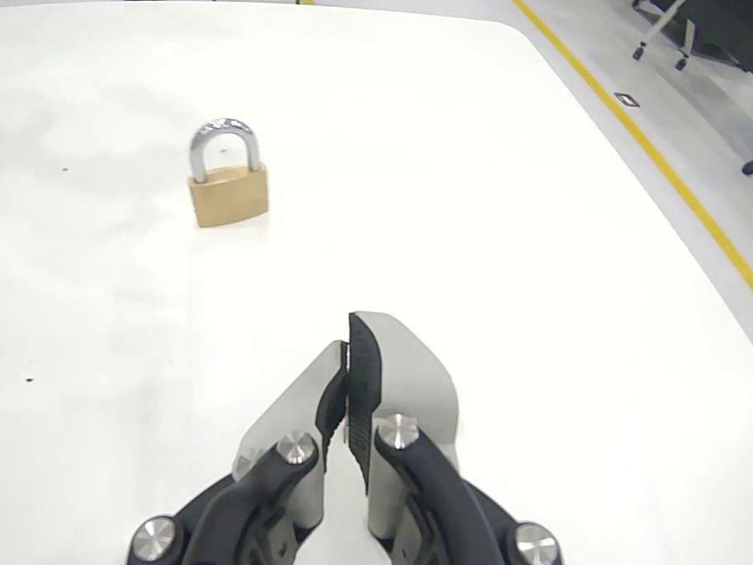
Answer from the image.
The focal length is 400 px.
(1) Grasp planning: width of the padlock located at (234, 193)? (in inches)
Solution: roughly 1.6 in
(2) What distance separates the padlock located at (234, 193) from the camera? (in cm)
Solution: roughly 23.0 cm
